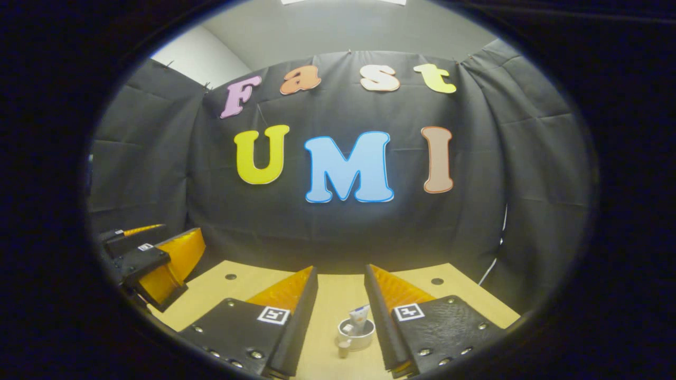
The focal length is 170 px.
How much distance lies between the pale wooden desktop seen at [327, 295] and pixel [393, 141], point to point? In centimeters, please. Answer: ~70.9 cm.
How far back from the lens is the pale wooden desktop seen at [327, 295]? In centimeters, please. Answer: ~50.0 cm.
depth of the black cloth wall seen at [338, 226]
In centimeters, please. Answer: ~67.4 cm.
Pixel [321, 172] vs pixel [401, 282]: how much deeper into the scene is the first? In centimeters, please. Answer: ~55.6 cm.
